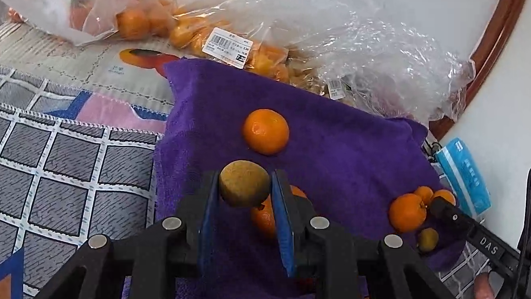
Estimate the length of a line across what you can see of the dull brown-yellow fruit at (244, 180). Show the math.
True size ~ 2.3 cm
Opposite edges: (244, 160), (244, 207)
Size in pixels = 207 - 160 = 47 px
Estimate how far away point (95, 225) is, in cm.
11.4
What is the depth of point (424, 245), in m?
0.185
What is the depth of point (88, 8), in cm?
19.8
